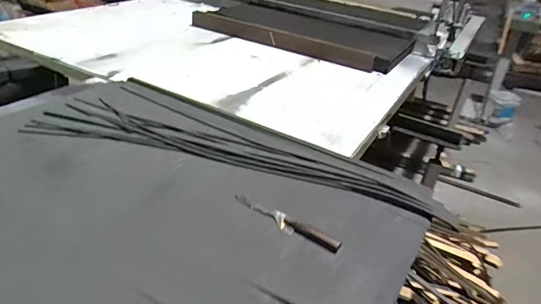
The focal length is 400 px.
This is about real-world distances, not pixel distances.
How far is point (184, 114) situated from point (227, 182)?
1.125 feet

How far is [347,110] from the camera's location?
1.402 meters

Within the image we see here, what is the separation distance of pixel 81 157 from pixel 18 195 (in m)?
0.178

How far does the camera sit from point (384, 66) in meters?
1.615

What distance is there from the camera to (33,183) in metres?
0.771

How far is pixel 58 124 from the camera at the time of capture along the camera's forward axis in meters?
1.029

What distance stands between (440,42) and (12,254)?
5.904 ft

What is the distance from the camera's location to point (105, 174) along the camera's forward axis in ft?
2.815

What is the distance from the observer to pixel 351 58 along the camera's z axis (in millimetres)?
1697

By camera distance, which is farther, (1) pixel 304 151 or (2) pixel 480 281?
(2) pixel 480 281

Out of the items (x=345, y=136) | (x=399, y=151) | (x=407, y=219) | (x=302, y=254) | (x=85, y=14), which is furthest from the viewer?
(x=399, y=151)

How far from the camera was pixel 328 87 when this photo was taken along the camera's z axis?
150.7cm

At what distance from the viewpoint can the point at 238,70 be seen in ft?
5.213

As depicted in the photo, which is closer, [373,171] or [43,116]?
[373,171]

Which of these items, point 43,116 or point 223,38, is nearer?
point 43,116

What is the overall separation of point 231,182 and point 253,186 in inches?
1.93

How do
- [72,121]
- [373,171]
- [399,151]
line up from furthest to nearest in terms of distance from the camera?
[399,151]
[72,121]
[373,171]

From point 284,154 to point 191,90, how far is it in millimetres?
551

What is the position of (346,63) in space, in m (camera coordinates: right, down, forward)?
(0.332, -0.384, 1.725)

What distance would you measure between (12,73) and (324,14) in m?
1.707

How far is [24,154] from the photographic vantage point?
0.891 m

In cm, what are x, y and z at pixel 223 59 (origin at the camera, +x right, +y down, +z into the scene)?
(-20.7, -40.1, 172.7)

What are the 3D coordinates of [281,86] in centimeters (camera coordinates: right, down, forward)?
(4.1, -24.2, 147.6)
